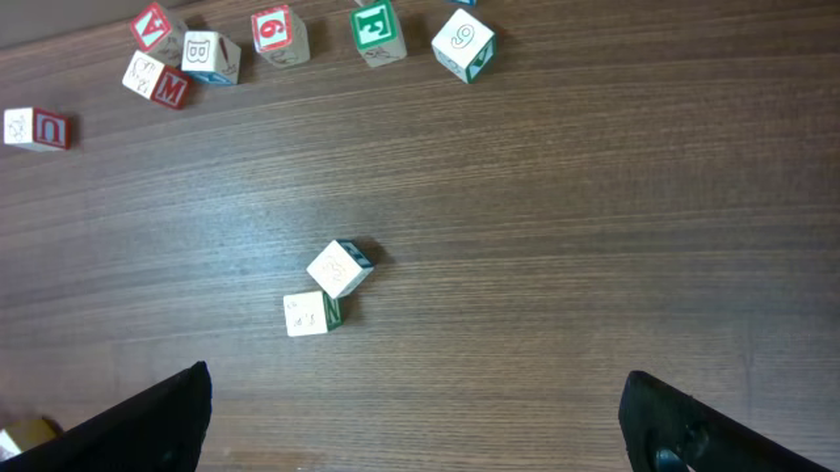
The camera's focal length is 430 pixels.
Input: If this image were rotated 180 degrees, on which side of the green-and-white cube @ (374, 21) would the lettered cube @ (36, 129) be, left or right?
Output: right
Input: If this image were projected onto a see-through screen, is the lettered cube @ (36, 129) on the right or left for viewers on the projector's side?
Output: left
